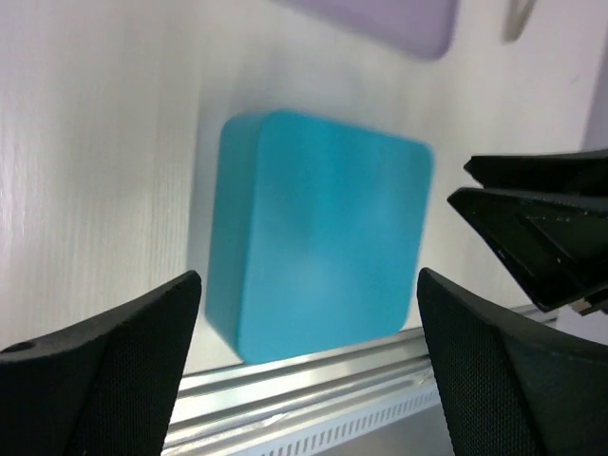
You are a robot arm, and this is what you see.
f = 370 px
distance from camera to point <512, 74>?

18.9 in

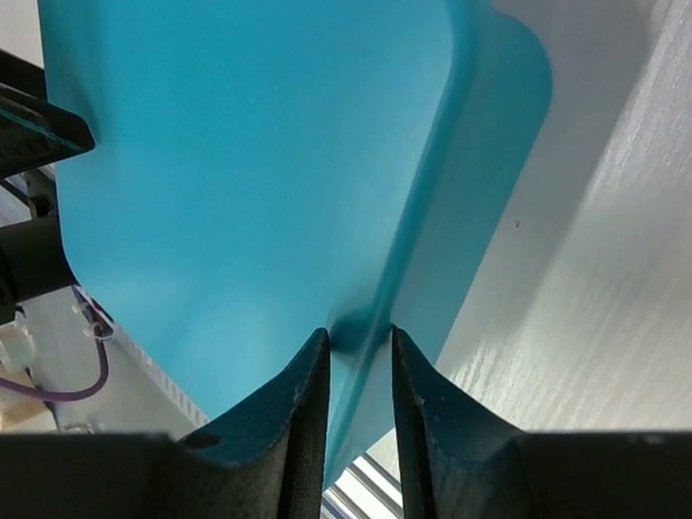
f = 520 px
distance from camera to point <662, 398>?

6.1 in

